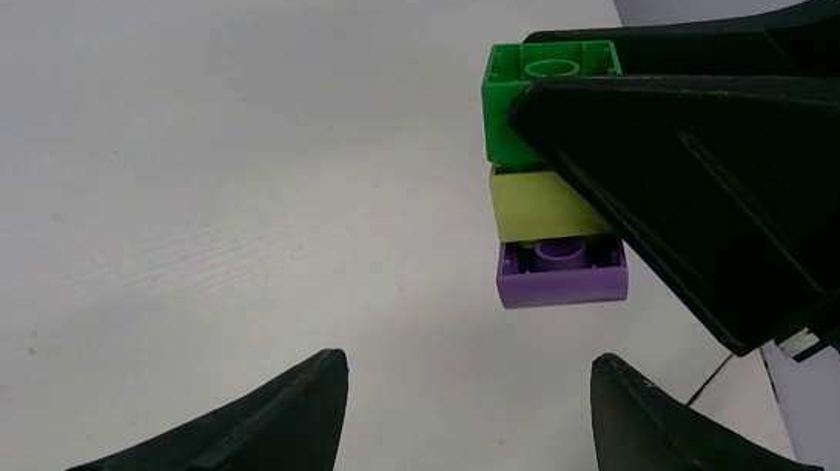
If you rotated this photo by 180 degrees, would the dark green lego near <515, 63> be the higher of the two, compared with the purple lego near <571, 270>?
no

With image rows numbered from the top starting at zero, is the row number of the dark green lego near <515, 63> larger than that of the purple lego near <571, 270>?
no

